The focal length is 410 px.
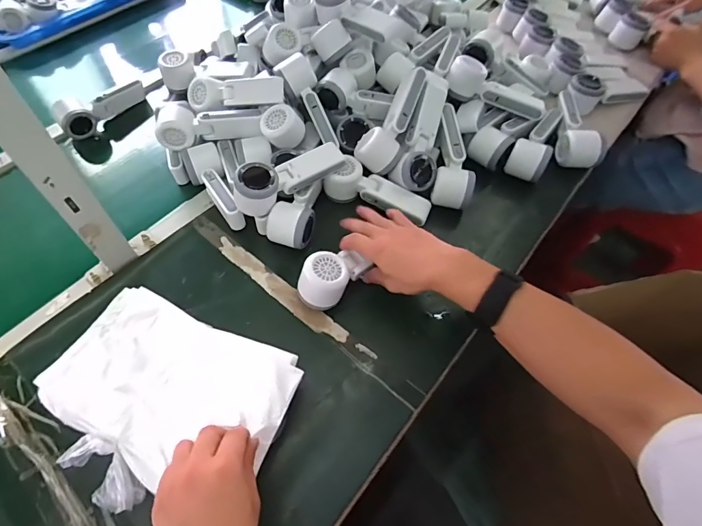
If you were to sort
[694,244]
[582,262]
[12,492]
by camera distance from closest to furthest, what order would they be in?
1. [12,492]
2. [694,244]
3. [582,262]

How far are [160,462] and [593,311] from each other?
944mm

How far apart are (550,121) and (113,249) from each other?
0.67 m

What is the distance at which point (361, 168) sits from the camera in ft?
1.99

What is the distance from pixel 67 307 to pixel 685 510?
24.98 inches

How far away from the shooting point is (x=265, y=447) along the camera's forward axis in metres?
0.41

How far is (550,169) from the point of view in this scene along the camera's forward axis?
672 mm

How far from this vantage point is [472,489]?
1.25 metres

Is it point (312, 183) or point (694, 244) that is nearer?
point (312, 183)

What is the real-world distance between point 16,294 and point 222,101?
410 mm

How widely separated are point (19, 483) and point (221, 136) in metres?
0.50

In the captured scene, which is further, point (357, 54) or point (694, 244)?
point (694, 244)

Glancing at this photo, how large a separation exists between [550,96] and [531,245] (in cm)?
33.7

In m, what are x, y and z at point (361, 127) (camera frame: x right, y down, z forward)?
(0.014, -0.214, 0.633)

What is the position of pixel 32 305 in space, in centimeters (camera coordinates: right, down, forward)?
(-43.6, 5.8, 52.8)

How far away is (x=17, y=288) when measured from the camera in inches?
21.29

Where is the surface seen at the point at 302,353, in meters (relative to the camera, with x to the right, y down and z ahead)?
(-0.061, 0.107, 0.497)

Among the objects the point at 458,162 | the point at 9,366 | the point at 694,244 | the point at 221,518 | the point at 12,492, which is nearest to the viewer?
the point at 221,518

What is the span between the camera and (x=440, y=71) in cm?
66.4

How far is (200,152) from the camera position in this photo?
60.9 cm

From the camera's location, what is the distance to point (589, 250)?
1331 mm

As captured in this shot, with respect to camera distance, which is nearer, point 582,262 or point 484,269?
point 484,269

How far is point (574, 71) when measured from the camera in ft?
2.48
